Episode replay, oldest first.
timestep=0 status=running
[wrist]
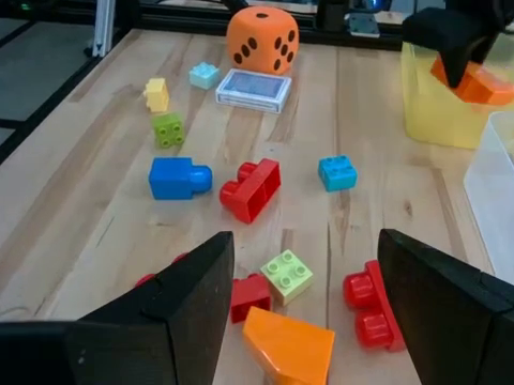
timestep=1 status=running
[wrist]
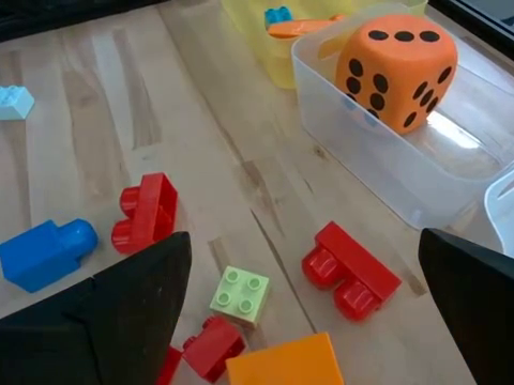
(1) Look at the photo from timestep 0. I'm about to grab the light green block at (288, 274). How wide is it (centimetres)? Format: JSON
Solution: {"estimate_cm": 3.1}
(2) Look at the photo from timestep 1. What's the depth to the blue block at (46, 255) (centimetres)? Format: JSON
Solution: {"estimate_cm": 24.5}
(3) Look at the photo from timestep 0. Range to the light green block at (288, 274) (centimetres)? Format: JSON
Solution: {"estimate_cm": 28.4}
